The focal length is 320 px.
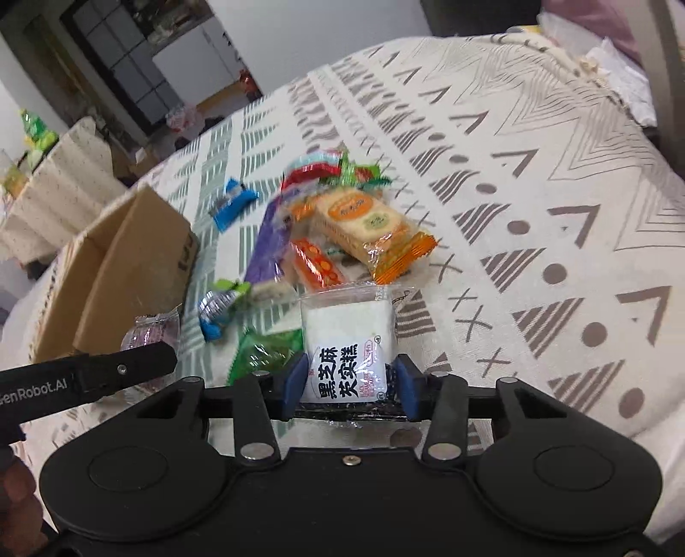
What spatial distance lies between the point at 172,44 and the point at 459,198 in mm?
2799

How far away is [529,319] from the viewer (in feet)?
0.543

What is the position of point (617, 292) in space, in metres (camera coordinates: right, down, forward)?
(0.163, 0.007, 0.144)

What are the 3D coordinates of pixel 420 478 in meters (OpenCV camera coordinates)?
(0.013, 0.036, 0.050)

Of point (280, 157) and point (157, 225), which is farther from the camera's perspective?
point (280, 157)

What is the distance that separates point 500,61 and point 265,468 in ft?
1.411

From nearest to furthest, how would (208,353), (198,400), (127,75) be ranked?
(198,400), (208,353), (127,75)

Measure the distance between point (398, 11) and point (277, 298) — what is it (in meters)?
1.585

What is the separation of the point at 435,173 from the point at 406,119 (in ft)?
0.360

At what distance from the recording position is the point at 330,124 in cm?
38.2

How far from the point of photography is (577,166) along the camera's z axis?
0.202 m

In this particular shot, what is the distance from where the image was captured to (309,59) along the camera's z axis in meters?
1.247

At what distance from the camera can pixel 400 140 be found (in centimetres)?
31.0

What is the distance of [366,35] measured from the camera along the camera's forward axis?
1.193 meters

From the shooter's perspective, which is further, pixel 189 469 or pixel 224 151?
pixel 224 151

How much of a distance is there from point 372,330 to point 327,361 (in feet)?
0.074

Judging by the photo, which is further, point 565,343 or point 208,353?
point 208,353

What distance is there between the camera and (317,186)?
0.904ft

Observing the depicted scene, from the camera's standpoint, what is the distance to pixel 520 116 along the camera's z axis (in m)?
0.257

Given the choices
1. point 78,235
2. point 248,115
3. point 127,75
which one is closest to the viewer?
point 248,115

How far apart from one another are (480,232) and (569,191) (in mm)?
84

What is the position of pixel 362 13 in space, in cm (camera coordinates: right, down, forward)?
(5.5, -124.6, 109.5)

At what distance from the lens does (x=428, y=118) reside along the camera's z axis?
312mm
